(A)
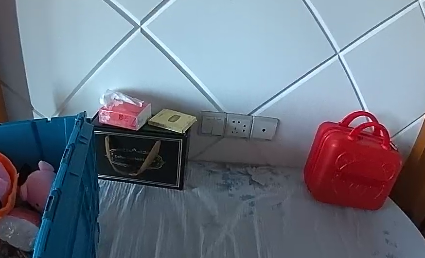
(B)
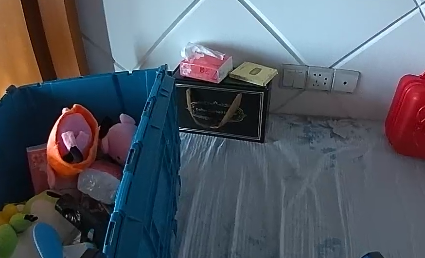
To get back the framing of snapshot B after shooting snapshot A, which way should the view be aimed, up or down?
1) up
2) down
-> 2
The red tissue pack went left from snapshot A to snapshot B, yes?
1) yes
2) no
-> 2
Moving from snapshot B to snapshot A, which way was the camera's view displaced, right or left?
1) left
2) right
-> 2
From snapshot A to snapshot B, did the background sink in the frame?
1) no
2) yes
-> 1
